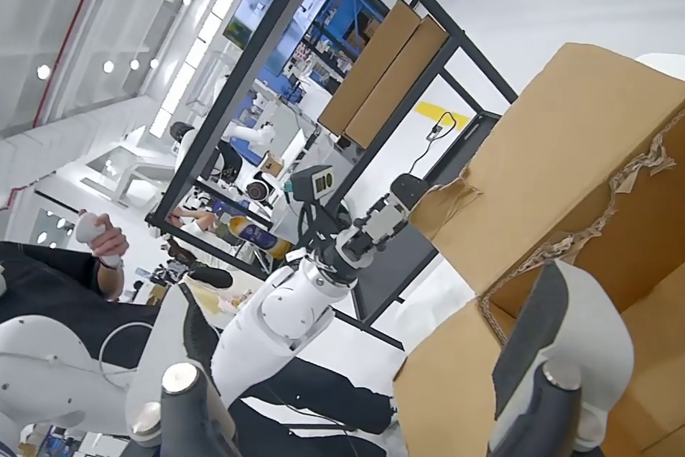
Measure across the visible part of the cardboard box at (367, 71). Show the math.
Physical span ≈ 31.4 cm
Edges: (328, 129), (411, 8)
Span in the image = √((411 - 328)² + (129 - 8)²) = 147 px
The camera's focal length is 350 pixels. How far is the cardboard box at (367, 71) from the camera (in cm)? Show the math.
Depth = focal length · physical span / span in the image = 350 · 31.4 / 147 = 74.8 cm
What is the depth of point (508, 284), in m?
0.319
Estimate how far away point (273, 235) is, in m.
0.923
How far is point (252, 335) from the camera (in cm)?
49.3
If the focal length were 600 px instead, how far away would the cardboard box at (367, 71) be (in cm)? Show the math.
Depth = focal length · physical span / span in the image = 600 · 31.4 / 147 = 128.2 cm
